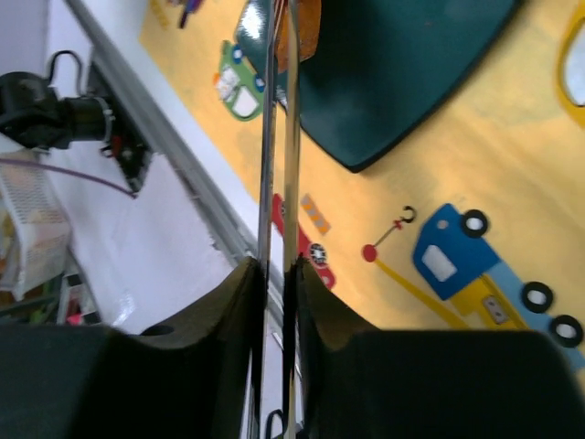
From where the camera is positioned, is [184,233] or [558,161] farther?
[184,233]

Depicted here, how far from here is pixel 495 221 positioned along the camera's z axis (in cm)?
21.8

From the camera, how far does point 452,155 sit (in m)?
0.228

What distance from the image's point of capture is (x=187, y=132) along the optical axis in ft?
1.407

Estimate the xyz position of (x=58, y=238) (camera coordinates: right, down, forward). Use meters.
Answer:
(-0.536, 0.031, 0.813)

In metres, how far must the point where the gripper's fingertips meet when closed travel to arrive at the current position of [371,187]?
0.147

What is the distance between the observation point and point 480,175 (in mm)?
219

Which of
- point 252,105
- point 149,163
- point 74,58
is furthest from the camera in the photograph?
point 74,58

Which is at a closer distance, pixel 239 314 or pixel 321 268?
pixel 239 314

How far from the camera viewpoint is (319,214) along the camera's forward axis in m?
0.312

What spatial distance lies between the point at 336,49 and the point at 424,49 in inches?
2.58

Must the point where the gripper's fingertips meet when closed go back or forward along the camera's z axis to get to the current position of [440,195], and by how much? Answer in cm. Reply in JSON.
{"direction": "forward", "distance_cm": 8.9}

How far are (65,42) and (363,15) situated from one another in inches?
24.76

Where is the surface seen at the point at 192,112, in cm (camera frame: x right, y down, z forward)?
(-11.7, -13.1, 41.5)

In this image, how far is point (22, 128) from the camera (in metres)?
0.445

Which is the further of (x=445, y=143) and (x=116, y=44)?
(x=116, y=44)

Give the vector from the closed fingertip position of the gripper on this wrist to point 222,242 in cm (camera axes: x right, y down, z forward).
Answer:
(-7.6, 0.4, 27.1)

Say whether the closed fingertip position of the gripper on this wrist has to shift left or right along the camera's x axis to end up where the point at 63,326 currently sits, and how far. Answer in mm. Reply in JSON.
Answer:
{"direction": "left", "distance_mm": 16}

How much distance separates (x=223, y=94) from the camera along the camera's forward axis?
0.371 metres

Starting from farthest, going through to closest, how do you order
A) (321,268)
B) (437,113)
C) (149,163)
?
(149,163) > (321,268) > (437,113)

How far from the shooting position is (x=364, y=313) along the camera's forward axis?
299 millimetres

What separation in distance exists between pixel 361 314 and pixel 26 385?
0.947ft

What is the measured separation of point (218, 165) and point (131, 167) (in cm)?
21.9

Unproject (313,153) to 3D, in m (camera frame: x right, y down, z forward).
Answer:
(0.018, -0.061, 0.305)

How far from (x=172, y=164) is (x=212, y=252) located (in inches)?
5.20

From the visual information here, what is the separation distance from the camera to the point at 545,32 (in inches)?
7.29

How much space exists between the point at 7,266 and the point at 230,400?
108.1 cm
